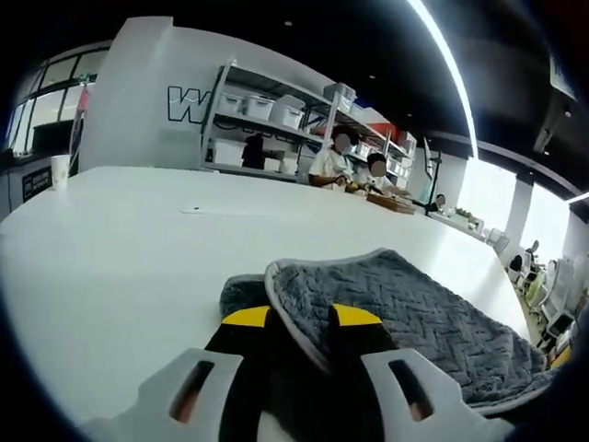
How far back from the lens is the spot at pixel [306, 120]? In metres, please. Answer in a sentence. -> The spot at pixel [306, 120] lies at roughly 2.779 m from the camera.
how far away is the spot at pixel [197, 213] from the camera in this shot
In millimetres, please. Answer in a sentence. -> The spot at pixel [197, 213] lies at roughly 313 mm from the camera.
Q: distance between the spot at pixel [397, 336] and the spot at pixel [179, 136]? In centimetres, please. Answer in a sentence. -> distance from the spot at pixel [397, 336] to the spot at pixel [179, 136] is roughly 222.7 cm
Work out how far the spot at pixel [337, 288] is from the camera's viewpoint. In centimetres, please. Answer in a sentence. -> Measured from the camera, the spot at pixel [337, 288] is 16.1 cm away.
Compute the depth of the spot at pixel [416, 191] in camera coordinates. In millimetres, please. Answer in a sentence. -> The spot at pixel [416, 191] appears at a camera distance of 4985 mm.
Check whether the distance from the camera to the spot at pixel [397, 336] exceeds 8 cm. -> yes
